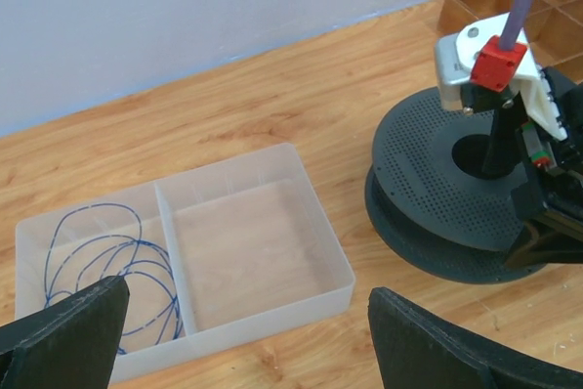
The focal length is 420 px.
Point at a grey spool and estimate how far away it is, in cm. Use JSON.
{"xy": [440, 212], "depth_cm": 35.6}
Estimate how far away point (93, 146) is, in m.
0.54
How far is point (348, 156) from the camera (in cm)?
48.5
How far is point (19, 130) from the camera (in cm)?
57.9
